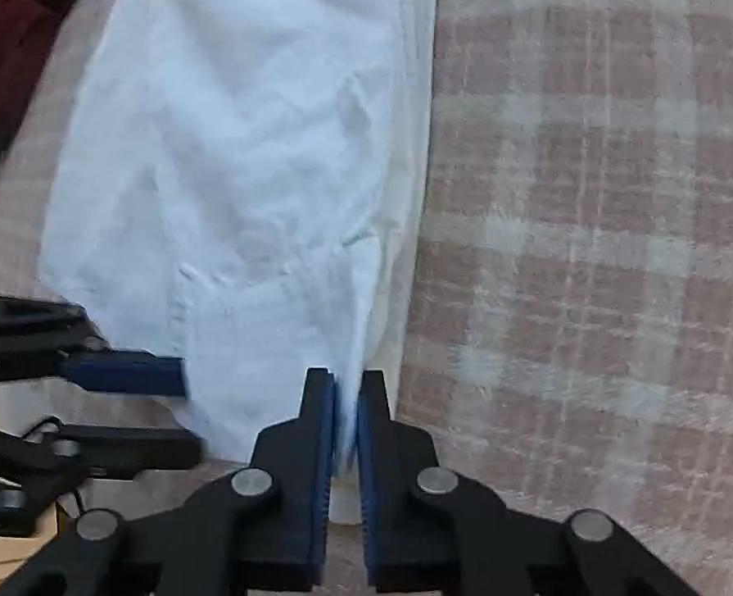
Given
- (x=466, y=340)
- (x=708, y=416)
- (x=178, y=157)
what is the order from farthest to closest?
(x=178, y=157) → (x=466, y=340) → (x=708, y=416)

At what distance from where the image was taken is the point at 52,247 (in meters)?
0.311

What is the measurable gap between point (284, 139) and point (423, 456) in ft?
0.446

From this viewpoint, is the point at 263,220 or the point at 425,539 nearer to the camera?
the point at 425,539

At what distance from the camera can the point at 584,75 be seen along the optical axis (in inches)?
5.31

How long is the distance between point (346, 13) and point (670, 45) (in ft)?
0.406

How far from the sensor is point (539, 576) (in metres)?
0.067

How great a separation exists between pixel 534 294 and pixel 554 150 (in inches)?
1.73

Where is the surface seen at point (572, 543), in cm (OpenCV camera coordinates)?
(3.2, 3.8, 6.7)

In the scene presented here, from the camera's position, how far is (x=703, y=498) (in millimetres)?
111

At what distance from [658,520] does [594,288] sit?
72 mm

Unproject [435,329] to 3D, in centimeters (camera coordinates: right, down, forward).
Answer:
(2.2, 1.0, 16.3)

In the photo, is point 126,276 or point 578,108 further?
point 126,276

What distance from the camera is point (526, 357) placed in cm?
14.6

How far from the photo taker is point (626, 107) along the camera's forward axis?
12.8 centimetres

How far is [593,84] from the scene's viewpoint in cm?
13.3

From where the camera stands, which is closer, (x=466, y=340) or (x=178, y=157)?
(x=466, y=340)

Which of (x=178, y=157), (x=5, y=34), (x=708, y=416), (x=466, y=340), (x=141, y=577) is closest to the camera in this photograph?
(x=141, y=577)

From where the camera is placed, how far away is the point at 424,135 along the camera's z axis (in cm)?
16.5

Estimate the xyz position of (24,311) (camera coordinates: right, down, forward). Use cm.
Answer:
(-15.6, 0.9, 19.4)

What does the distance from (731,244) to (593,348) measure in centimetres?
5.0

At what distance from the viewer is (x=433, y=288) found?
0.164 meters

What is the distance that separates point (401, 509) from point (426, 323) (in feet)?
0.292
